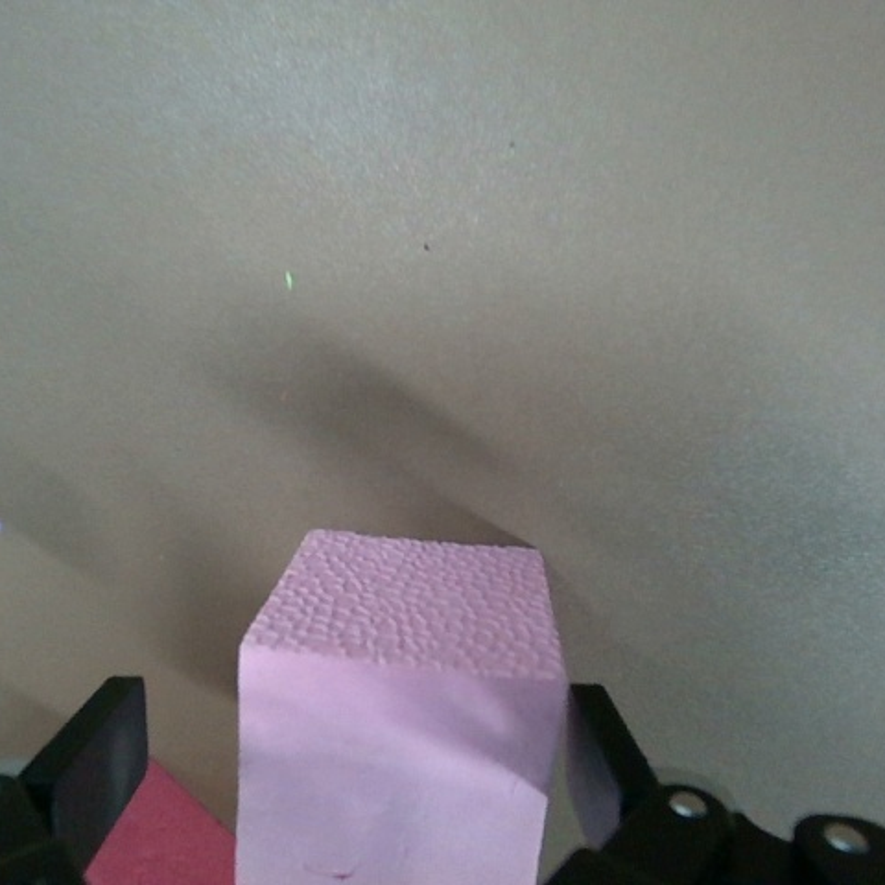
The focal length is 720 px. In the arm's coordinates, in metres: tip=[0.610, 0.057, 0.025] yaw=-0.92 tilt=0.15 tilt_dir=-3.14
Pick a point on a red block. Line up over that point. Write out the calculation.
Red block: pixel (155, 839)
Going straight down, the gripper lands at: (357, 720)
Gap right in the image: about -0.059 m
Gap up in the image: about -0.048 m
Image right, in the arm's axes = (cos(yaw), sin(yaw)) = (cos(-0.92), sin(-0.92)) = (0.606, -0.796)
Image up, in the arm's axes = (-sin(yaw), cos(yaw)) = (0.796, 0.606)
Move = gap right * image right + gap up * image up = -0.059 * (0.606, -0.796) + (-0.048) * (0.796, 0.606) = (-0.074, 0.018) m
Goal = tip + move = (0.610, 0.057) + (-0.074, 0.018) = (0.536, 0.075) m
Distance to move = sqrt((-0.074)^2 + 0.018^2) = 0.076 m
Lined up before moving (within 0.02 m)? 0.076 >= 0.02, so no
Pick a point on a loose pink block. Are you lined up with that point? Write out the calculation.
Loose pink block: pixel (406, 719)
Going straight down, the gripper lands at: (357, 720)
Gap right in the image: about 0.015 m
Gap up in the image: about 0.019 m
Image right, in the arm's axes = (cos(yaw), sin(yaw)) = (cos(-0.92), sin(-0.92)) = (0.606, -0.796)
Image up, in the arm's axes = (-sin(yaw), cos(yaw)) = (0.796, 0.606)
Move = gap right * image right + gap up * image up = 0.015 * (0.606, -0.796) + 0.019 * (0.796, 0.606) = (0.024, 0.000) m
Goal = tip + move = (0.610, 0.057) + (0.024, 0.000) = (0.634, 0.057) m
Distance to move = sqrt(0.024^2 + 0.000^2) = 0.024 m
Lined up (within 0.02 m)? 0.024 >= 0.02, so no
